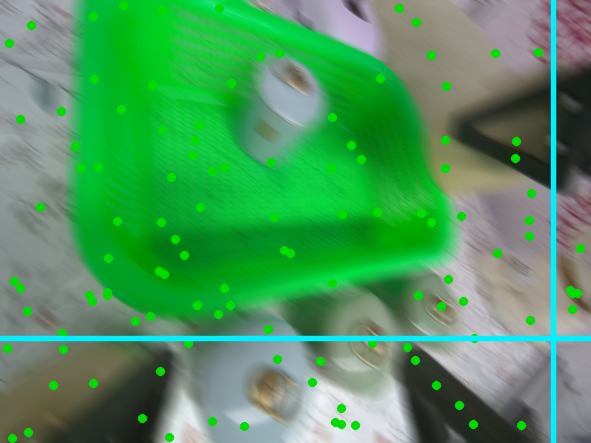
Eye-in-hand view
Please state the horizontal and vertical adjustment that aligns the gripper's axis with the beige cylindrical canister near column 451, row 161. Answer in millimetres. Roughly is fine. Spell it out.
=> Right by one hundred thirty-two millimetres; up by thirty-five millimetres
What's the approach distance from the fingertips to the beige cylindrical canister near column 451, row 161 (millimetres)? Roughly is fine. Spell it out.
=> One hundred forty-three millimetres
